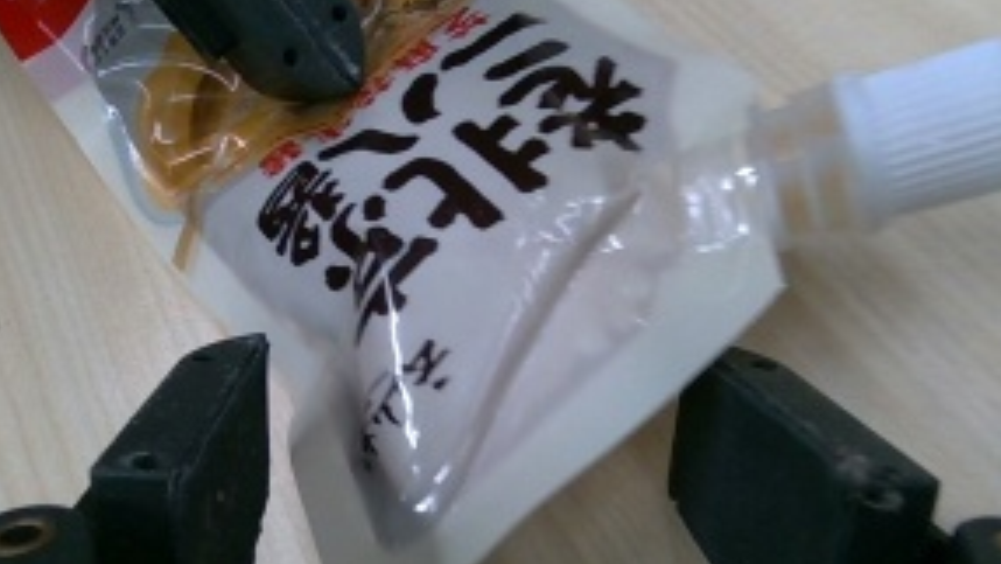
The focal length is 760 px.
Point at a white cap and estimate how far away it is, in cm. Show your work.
Location: (936, 113)
Edges: (920, 61), (955, 197)
Size in the image = √((955 − 920)² + (197 − 61)²) = 140 px
Actual size ≈ 1.7 cm
Depth = focal length × actual size / size in the image = 760 × 1.7 / 140 = 9.2 cm
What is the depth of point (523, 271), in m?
0.10
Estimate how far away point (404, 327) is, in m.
0.10
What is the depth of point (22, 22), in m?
0.15
